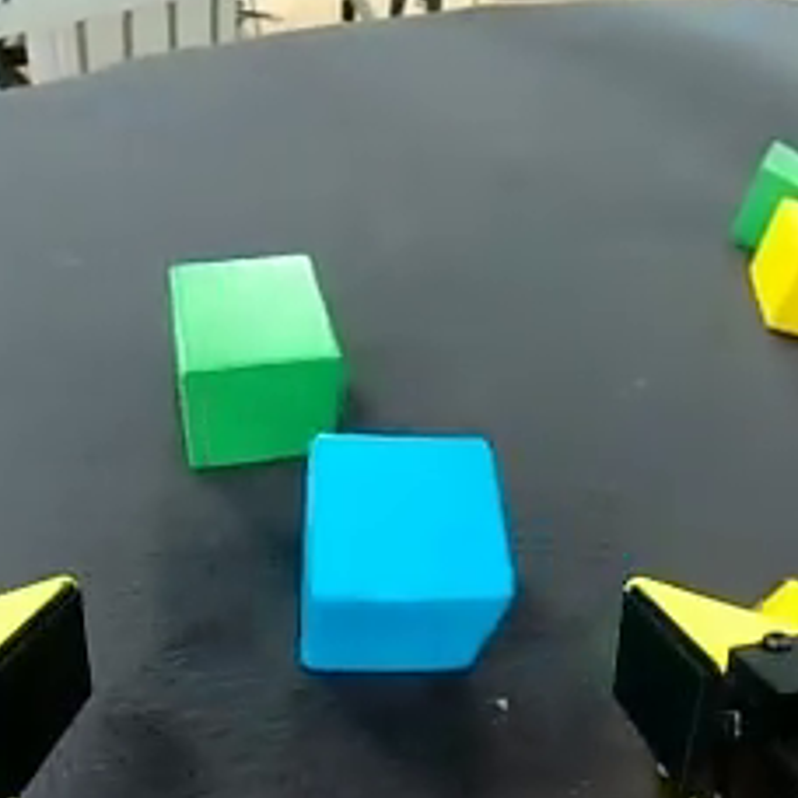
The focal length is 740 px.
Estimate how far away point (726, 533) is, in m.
0.148
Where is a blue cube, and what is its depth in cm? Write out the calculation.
Pixel: (407, 551)
Edge pixels: (306, 553), (509, 553)
Size in pixels = 509 - 306 = 203 px
Physical size: about 3.0 cm
Distance from the camera = focal length * physical size / size in pixels = 740 * 3.0 / 203 = 10.9 cm
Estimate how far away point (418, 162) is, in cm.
24.4
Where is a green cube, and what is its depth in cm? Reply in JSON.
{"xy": [253, 330], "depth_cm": 13.5}
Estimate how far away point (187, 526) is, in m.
0.136
